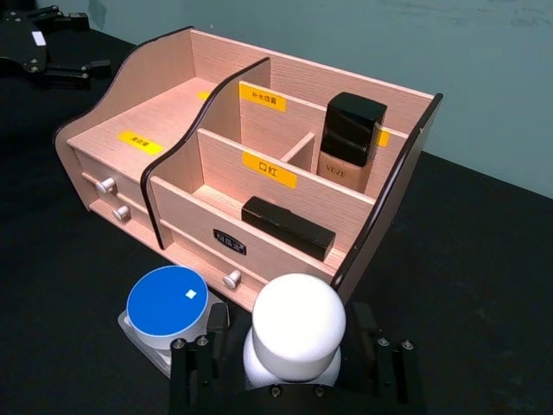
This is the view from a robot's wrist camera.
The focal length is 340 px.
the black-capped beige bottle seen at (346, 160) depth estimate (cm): 25.7
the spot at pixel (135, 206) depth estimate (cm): 30.7
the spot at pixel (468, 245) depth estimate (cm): 34.2
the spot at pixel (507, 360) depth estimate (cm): 25.8
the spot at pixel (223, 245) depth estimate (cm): 25.8
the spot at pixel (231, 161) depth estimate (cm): 28.4
